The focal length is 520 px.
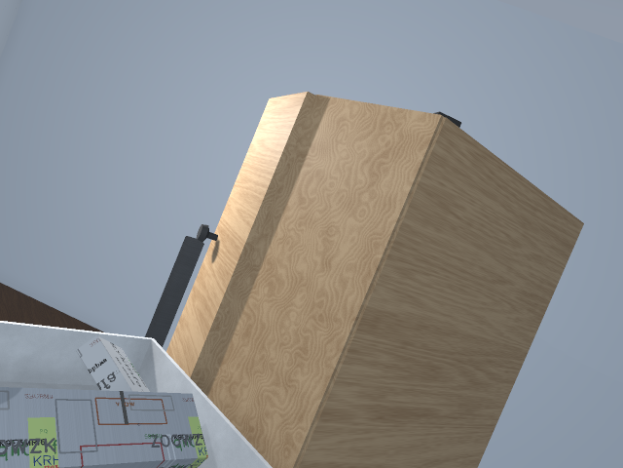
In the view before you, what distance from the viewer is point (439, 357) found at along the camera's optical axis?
615mm

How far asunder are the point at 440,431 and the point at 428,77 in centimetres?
240.7

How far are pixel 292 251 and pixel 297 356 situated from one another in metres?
0.120

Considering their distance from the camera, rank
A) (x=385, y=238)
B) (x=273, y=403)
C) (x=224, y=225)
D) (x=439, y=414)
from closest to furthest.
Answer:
(x=385, y=238) → (x=273, y=403) → (x=439, y=414) → (x=224, y=225)

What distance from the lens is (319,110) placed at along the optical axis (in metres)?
0.632

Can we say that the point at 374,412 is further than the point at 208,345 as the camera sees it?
No

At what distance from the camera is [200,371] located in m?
0.669

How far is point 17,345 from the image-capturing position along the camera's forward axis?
62.6 cm

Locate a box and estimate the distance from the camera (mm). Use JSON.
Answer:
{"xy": [110, 367], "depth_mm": 557}

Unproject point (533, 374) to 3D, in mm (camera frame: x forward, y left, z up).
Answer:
(2656, -1147, -725)

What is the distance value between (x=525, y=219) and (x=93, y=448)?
528 millimetres

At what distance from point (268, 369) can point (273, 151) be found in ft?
0.916

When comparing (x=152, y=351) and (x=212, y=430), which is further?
(x=152, y=351)

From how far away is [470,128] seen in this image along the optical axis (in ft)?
8.943

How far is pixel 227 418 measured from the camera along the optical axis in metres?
0.593

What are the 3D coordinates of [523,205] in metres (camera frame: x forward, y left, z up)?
(0.629, -0.259, 0.035)

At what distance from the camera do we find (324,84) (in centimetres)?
286.4

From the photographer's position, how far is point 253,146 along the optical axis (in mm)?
799
